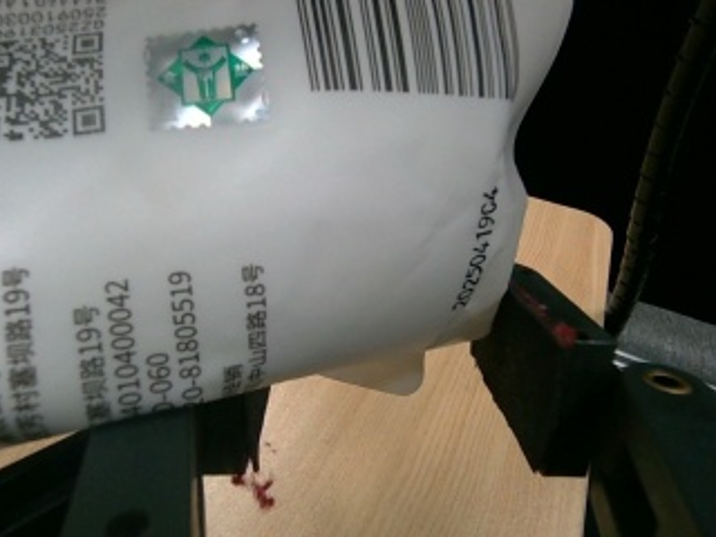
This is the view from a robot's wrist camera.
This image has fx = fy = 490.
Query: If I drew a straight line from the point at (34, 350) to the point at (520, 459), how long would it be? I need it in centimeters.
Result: Approximately 18.9 cm
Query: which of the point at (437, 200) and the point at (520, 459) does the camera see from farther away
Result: The point at (520, 459)
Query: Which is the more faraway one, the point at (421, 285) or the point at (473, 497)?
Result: The point at (473, 497)
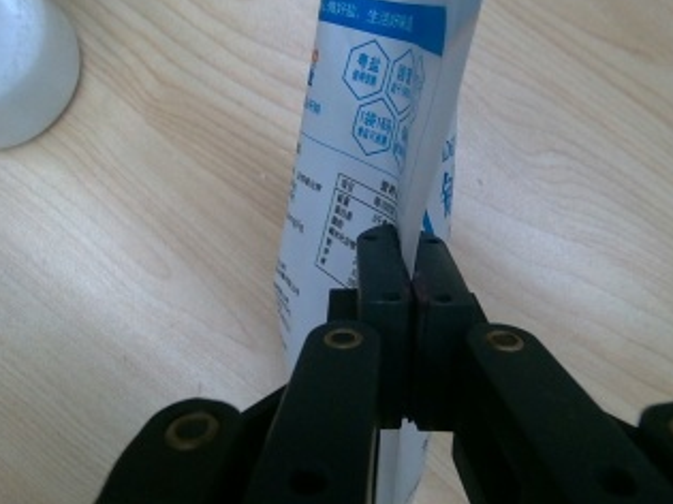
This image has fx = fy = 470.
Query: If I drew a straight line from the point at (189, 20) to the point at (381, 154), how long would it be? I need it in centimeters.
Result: Approximately 14.7 cm
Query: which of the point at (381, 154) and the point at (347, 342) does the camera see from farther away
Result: The point at (381, 154)
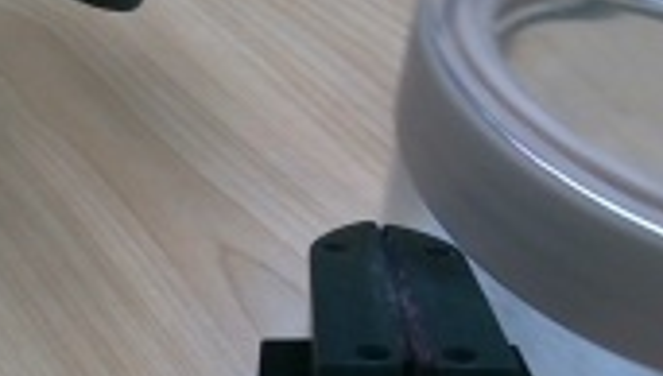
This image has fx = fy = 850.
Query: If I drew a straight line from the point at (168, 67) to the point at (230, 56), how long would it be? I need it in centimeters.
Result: Approximately 1.9 cm
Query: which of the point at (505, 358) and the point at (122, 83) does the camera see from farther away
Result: The point at (122, 83)
